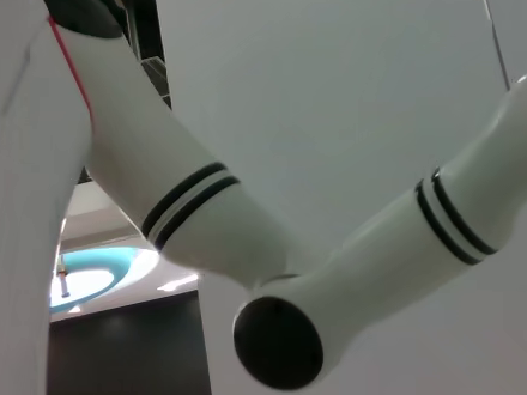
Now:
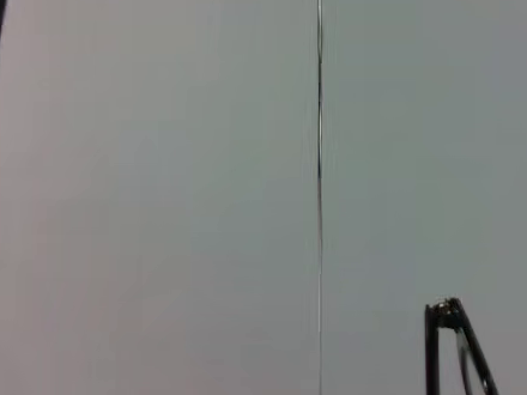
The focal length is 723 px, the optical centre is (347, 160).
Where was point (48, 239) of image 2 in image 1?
[246, 92]
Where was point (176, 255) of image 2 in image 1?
[364, 78]
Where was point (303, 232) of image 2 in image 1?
[481, 27]
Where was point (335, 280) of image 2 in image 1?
[525, 64]
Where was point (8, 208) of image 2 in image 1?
[205, 73]
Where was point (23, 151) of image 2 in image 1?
[201, 19]
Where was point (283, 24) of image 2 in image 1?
out of view
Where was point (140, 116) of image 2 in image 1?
out of view
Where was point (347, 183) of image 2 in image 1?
out of view
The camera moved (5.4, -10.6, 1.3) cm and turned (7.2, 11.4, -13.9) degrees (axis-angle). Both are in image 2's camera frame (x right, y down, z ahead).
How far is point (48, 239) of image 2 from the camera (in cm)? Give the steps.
Same point in image 1: (246, 92)
Lens distortion: small
With the camera's turn undone = (246, 92) rotated by (-7.2, -11.4, 13.9) degrees = (105, 140)
Parallax in y = 140 - 239 = -99 px
Pixels from centre = 140 - 160 = -20 px
Depth = (focal length * move down - pixels from centre * move ahead) / parallax = (723 * (-10.6) - (-20) * 1.3) / (-99) = (-7663.8 - (-26)) / (-99) = -7637.8 / (-99) = 77.1 cm
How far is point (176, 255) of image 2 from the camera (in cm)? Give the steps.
Same point in image 1: (364, 78)
Lens distortion: small
With the camera's turn undone = (364, 78) rotated by (-7.2, -11.4, 13.9) degrees = (229, 157)
Parallax in y = 157 - 255 = -98 px
Pixels from centre = 157 - 160 = -3 px
Depth = (focal length * move down - pixels from centre * move ahead) / parallax = (723 * (-10.6) - (-3) * 1.3) / (-98) = (-7663.8 - (-3.9)) / (-98) = -7659.9 / (-98) = 78.2 cm
